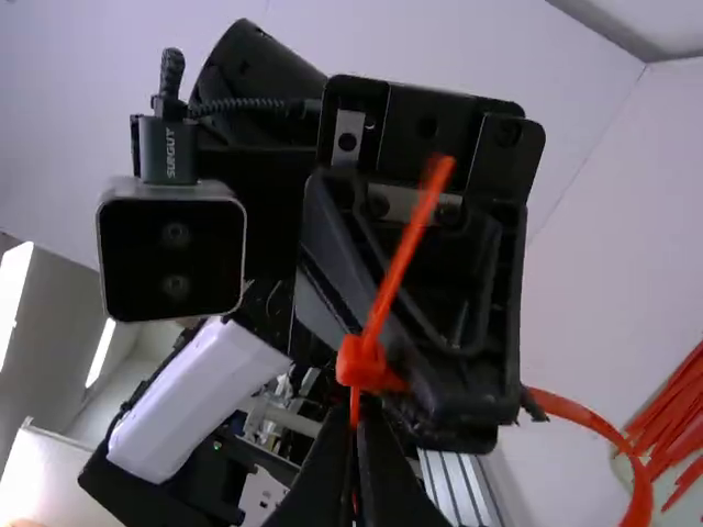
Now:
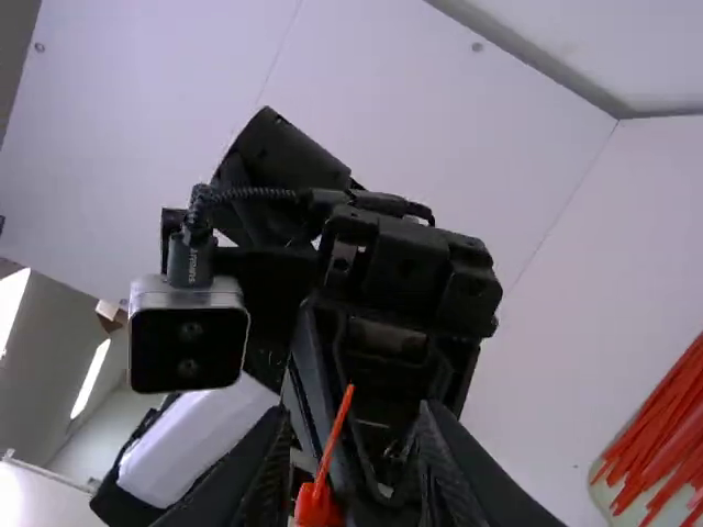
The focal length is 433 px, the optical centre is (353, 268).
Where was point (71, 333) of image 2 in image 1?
[79, 305]
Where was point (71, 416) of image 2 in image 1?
[86, 385]
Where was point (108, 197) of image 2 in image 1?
[94, 163]
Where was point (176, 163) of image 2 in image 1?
hidden
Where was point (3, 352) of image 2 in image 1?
[14, 325]
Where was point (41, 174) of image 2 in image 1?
[20, 140]
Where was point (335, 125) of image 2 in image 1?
hidden
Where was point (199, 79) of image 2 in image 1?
[183, 30]
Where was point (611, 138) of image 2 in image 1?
[636, 86]
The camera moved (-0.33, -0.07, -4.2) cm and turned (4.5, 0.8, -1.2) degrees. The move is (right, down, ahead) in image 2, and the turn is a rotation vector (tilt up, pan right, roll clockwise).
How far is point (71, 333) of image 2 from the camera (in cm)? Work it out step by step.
Same point in image 1: (79, 305)
Lens distortion: small
Corrected for the turn = (79, 305) rotated by (-4.5, -0.8, 1.2) degrees = (67, 334)
Parallax in x = 67 − 71 = -4 px, too small to triangulate
Estimated depth ≈ 360.0 cm
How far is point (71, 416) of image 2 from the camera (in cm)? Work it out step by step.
Same point in image 1: (86, 385)
Lens distortion: small
Corrected for the turn = (86, 385) rotated by (-4.5, -0.8, 1.2) degrees = (68, 418)
Parallax in x = 68 − 71 = -3 px, too small to triangulate
Estimated depth ≈ 401.2 cm
